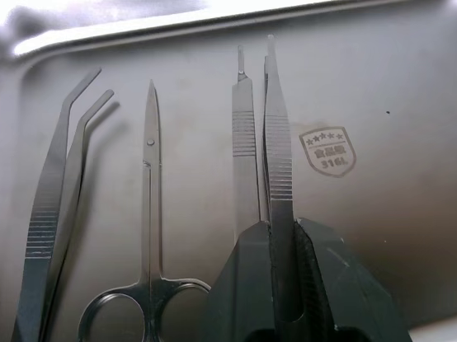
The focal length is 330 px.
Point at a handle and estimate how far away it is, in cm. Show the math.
Pixel: (137, 292)
Edge pixels: (78, 330), (149, 330)
Apparent span = 149 − 78 = 71 px
Physical span ≈ 2.1 cm
Depth = focal length × physical span ÷ apparent span = 330 × 2.1 ÷ 71 = 9.8 cm
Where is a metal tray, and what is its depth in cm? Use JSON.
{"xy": [415, 76], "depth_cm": 14.8}
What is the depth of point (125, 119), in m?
0.132
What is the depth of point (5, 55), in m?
0.145
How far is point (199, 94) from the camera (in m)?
0.138
